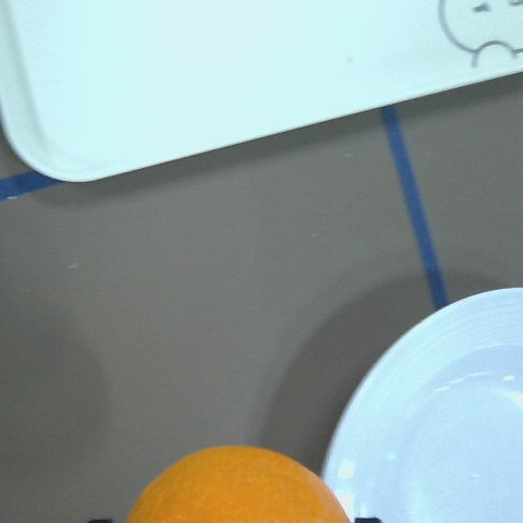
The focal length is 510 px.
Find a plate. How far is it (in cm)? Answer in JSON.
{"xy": [439, 438], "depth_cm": 27.6}
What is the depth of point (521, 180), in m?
0.305
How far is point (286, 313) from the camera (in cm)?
27.3
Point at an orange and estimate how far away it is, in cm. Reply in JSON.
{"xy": [219, 484], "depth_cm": 14.3}
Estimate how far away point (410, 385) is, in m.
0.253
